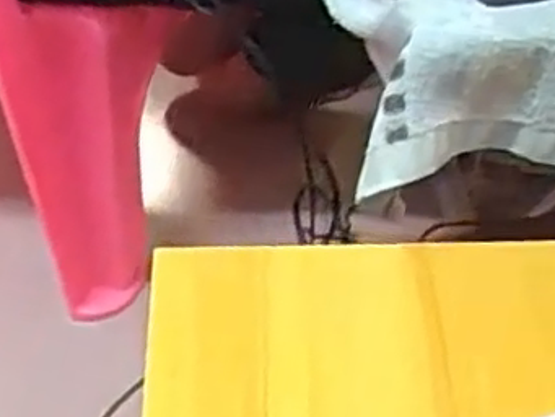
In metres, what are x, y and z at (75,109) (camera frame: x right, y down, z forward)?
(-0.176, -0.086, 0.876)

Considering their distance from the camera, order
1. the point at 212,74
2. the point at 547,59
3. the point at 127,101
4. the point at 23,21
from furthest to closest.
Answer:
the point at 212,74 > the point at 127,101 > the point at 23,21 > the point at 547,59

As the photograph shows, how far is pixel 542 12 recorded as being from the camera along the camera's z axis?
489mm

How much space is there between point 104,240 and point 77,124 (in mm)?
138

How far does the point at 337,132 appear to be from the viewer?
113.4cm

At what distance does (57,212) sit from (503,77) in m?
0.565

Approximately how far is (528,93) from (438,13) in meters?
0.061

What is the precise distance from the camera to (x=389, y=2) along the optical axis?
50.8cm

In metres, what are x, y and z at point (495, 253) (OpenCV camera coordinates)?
(0.085, 0.018, 0.383)

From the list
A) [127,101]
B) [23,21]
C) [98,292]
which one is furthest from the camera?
[98,292]

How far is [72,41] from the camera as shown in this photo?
2.682 feet

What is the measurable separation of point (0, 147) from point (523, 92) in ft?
2.923

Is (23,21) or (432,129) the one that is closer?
(432,129)

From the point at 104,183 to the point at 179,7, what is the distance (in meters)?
0.224

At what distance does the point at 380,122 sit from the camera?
492mm

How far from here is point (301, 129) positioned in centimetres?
114.6

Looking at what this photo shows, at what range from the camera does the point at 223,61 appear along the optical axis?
1.106m

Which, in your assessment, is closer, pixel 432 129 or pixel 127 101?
pixel 432 129

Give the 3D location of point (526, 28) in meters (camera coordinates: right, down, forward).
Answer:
(0.123, -0.089, 0.481)

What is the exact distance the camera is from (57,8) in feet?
2.577

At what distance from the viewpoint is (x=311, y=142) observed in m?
1.155

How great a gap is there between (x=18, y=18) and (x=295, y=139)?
0.433 m

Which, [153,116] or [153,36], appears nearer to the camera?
[153,36]
